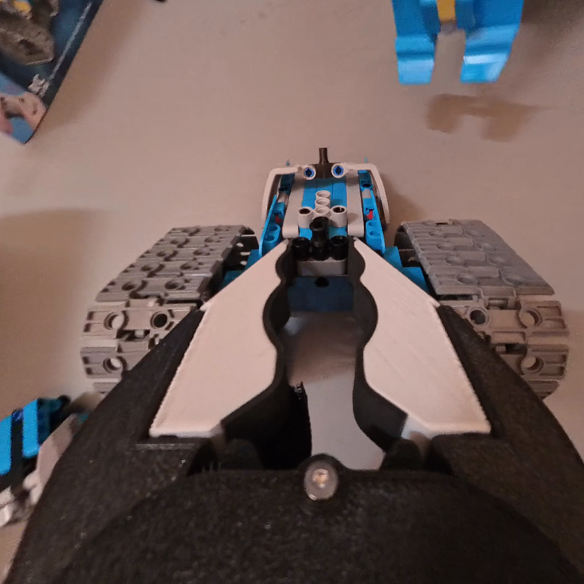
* **camera-nearest of the tracked brick vehicle at [475, 264] and the beige table at [192, 140]:** The tracked brick vehicle
* **3D distance between the tracked brick vehicle at [475, 264] and the beige table at [192, 140]:** 23.5 centimeters
* **range to point [409, 426]:** 6.5 centimeters
* **farther from viewpoint point [161, 260] vs point [63, 29]:** Point [63, 29]
* **point [149, 119] z distance from camera:** 26.7 centimeters
* **point [530, 63] depth from viewpoint:** 21.9 centimeters
* **estimated depth of point [348, 334]:** 21.1 centimeters
* **camera range to point [62, 12]:** 27.5 centimeters
